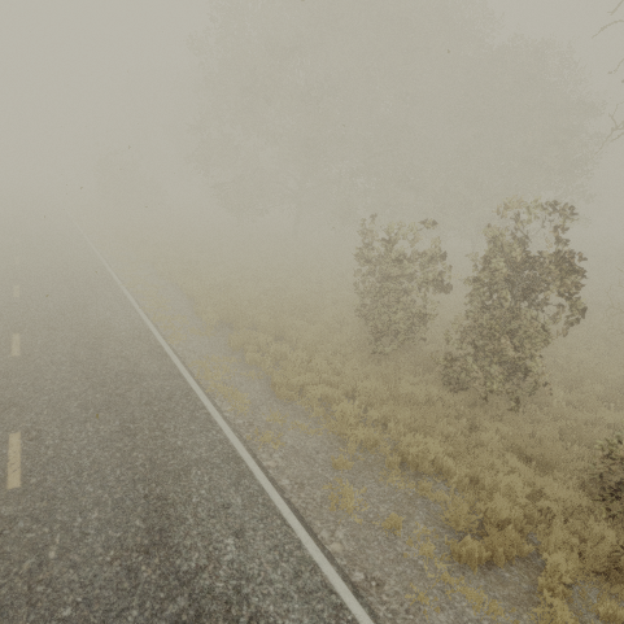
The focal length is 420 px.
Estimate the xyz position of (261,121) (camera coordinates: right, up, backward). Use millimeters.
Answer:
(-3223, 11730, -25922)

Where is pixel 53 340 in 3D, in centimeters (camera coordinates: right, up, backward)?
(-704, -79, -1073)

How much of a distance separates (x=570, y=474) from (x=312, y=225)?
3234cm

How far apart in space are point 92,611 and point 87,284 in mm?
13825

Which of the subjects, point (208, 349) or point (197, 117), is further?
point (197, 117)

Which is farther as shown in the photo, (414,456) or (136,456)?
(414,456)

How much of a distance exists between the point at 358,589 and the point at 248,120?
26799 mm

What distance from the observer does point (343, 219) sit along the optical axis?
30.1 meters

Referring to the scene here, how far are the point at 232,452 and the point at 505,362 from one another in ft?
22.7

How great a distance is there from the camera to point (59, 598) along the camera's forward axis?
14.7ft

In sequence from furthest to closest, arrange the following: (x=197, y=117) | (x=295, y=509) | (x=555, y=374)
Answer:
(x=197, y=117) → (x=555, y=374) → (x=295, y=509)

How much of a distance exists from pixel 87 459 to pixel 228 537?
9.46ft

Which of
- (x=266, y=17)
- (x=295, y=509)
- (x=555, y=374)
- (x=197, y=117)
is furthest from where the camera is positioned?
(x=197, y=117)

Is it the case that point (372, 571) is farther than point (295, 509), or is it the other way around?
point (295, 509)

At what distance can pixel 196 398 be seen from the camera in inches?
358

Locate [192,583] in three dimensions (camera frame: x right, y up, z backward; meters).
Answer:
(-1.50, -3.38, -4.95)

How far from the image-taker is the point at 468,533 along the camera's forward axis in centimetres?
619

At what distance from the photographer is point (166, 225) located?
30893 millimetres

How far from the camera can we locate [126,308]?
45.9ft

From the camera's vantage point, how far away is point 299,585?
5206mm

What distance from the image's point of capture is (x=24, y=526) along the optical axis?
528cm

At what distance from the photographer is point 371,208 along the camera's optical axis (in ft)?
97.5
